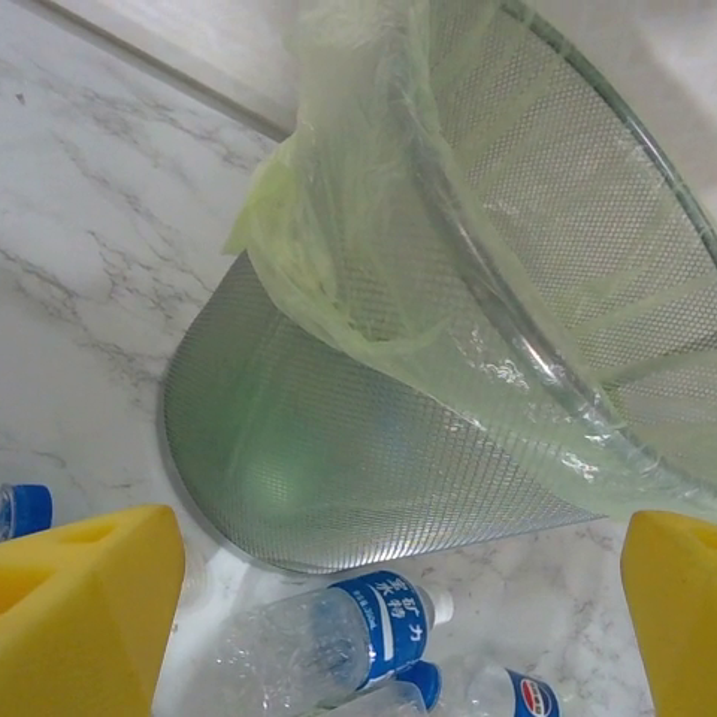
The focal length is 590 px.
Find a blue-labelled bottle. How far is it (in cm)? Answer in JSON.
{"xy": [324, 643], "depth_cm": 33.5}
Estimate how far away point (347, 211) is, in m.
0.186
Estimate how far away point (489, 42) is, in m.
0.302
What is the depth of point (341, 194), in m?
0.186
